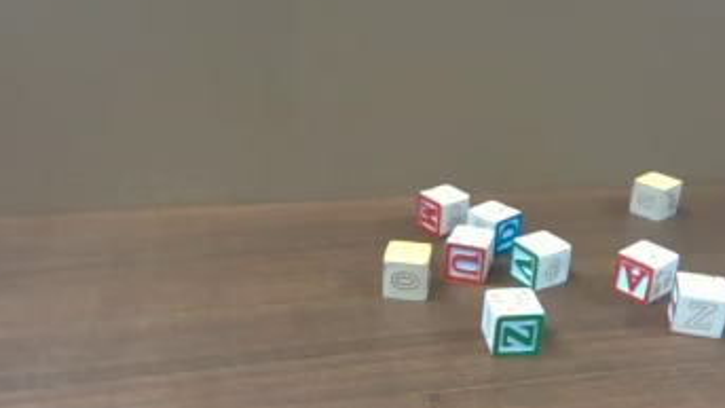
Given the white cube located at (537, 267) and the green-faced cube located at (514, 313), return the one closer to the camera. The green-faced cube is in front.
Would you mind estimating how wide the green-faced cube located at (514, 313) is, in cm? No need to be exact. Somewhere near 4 cm.
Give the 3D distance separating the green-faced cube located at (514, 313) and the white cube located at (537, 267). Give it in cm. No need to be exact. About 8 cm apart.
